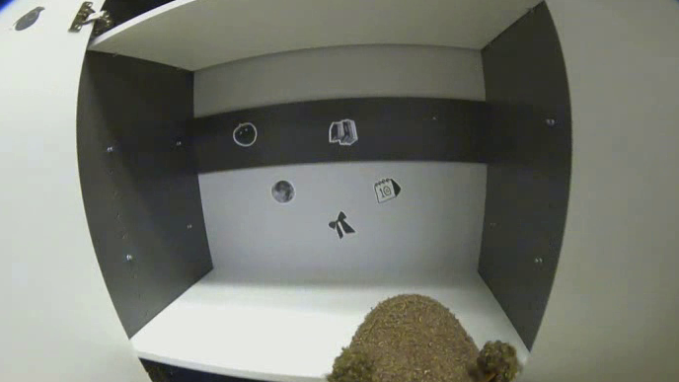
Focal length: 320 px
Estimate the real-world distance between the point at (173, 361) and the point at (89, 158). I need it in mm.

286

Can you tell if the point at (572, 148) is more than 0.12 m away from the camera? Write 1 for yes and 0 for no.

1

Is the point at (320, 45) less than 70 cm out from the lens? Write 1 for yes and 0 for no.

1

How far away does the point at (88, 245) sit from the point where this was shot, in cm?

26.3

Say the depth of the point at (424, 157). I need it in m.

0.505

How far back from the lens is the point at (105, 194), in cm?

30.7

